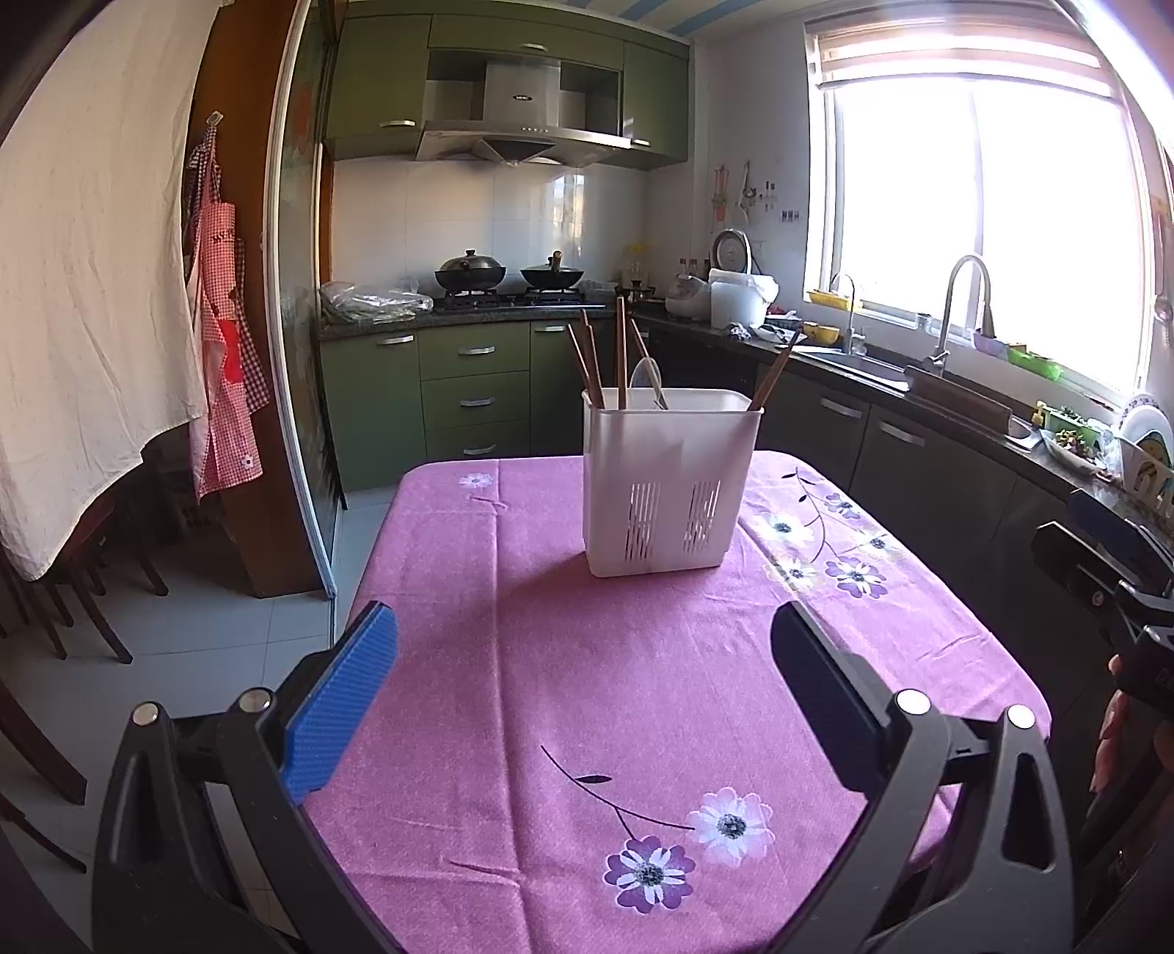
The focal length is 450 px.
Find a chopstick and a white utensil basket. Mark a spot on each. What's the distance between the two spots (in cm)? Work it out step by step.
Chopstick: pixel (784, 356), depth ≈ 32.2 cm
White utensil basket: pixel (662, 475), depth ≈ 35.3 cm
Gap in the image plane ≈ 13.5 cm
Depth gap = 35.3 − 32.2 = 3.1 cm
Distance = √(gap in the image plane² + depth gap²) = √(13.5² + 3.1²) = 13.9 cm
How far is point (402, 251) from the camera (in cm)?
185.7
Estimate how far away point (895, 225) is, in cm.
118.9
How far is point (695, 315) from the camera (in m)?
1.608
